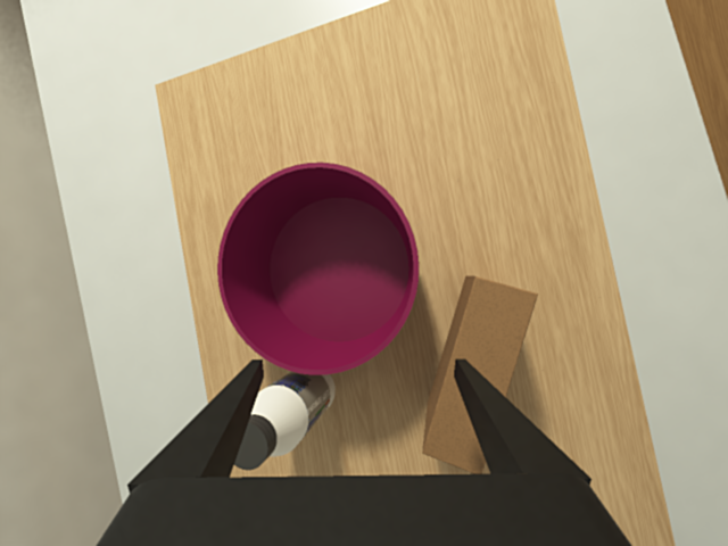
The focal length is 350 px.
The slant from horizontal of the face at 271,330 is 82 deg.
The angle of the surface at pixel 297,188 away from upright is 8 deg.
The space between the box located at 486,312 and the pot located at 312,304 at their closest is 3.3 cm.
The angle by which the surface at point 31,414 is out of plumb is 0 deg.
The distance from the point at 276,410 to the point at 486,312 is 15.4 cm.
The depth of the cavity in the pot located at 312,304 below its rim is 6.4 cm.
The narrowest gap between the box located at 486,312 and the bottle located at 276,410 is 8.4 cm.
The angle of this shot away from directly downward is 12 deg.
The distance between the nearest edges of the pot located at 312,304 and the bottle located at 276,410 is 1.2 cm.
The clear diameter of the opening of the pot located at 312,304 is 15.1 cm.
